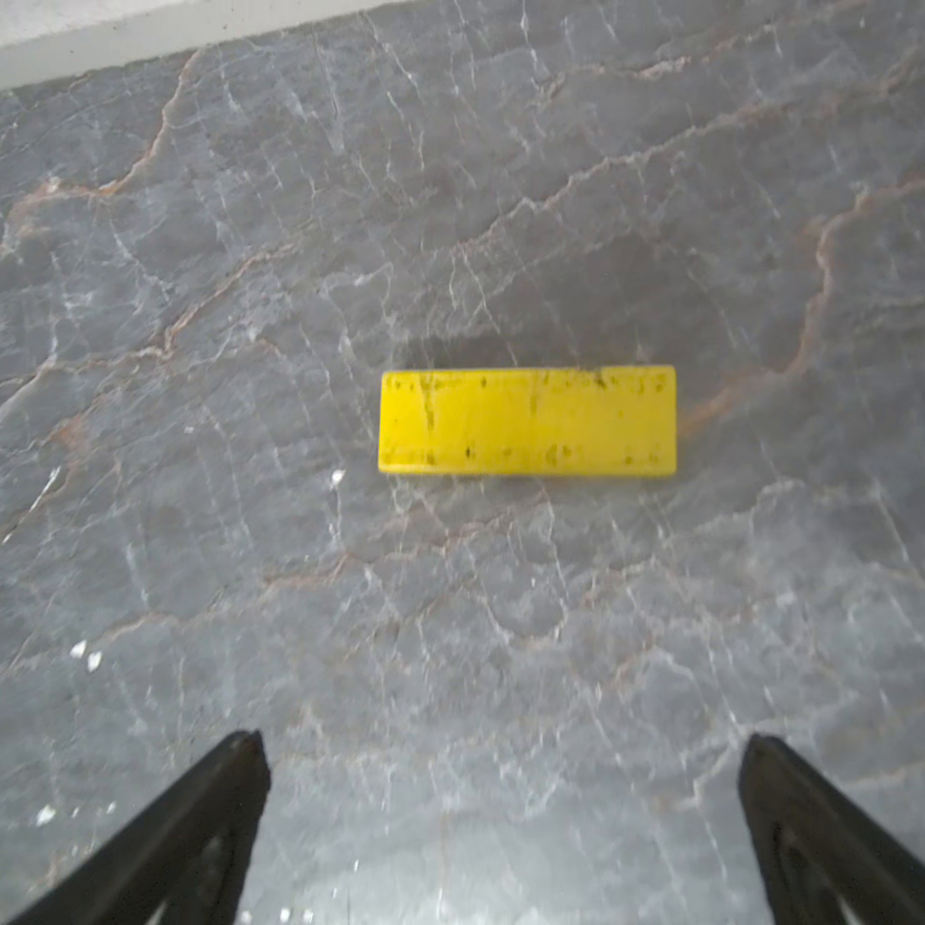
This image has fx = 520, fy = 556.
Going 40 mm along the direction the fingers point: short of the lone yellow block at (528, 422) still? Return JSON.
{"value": true}
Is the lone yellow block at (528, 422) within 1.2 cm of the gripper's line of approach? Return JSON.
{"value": false}
